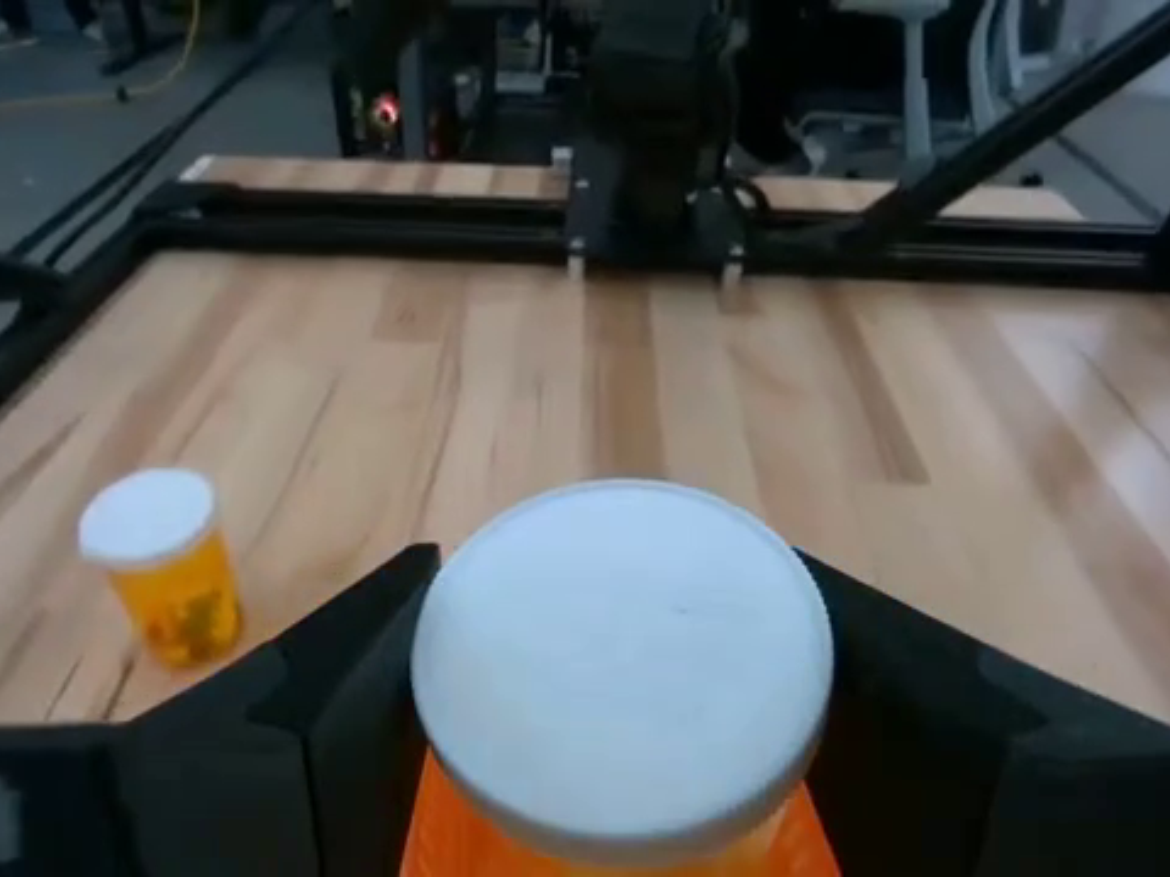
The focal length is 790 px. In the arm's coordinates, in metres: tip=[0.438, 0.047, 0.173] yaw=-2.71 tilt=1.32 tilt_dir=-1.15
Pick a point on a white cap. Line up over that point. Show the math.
White cap: pixel (625, 646)
Spot straight below the gripper: (609, 582)
Offset right in the picture ~ -0.001 m
Offset up in the picture ~ -0.024 m
Picture right, in the arm's axes = (cos(yaw), sin(yaw)) = (cos(-2.71), sin(-2.71)) = (-0.908, -0.418)
Picture up, in the arm's axes = (-sin(yaw), cos(yaw)) = (0.418, -0.908)
Move = offset right * picture right + offset up * picture up = -0.001 * (-0.908, -0.418) + (-0.024) * (0.418, -0.908) = (-0.009, 0.022) m
New position = tip + move = (0.438, 0.047) + (-0.009, 0.022) = (0.429, 0.069) m
Length of the move = sqrt((-0.009)**2 + 0.022**2) = 0.024 m
Lined up already (within 0.02 m)? 0.024 >= 0.02, so no
